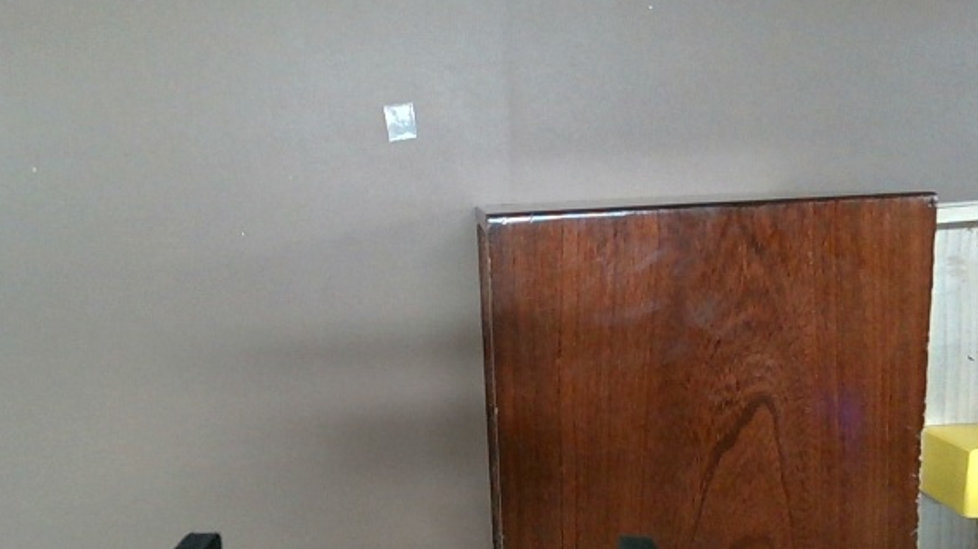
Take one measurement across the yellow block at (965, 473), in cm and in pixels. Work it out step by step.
Physical span ≈ 6.5 cm
Edges: (965, 425), (965, 515)
Apparent span = 515 - 425 = 90 px
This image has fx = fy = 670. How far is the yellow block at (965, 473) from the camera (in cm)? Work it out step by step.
Distance = focal length × physical span / apparent span = 670 × 6.5 / 90 = 48.4 cm
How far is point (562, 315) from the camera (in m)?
0.38
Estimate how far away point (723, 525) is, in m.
0.40
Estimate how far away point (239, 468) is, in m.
0.61
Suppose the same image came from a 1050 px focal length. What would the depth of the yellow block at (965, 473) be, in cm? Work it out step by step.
Distance = focal length × physical span / apparent span = 1050 × 6.5 / 90 = 75.8 cm
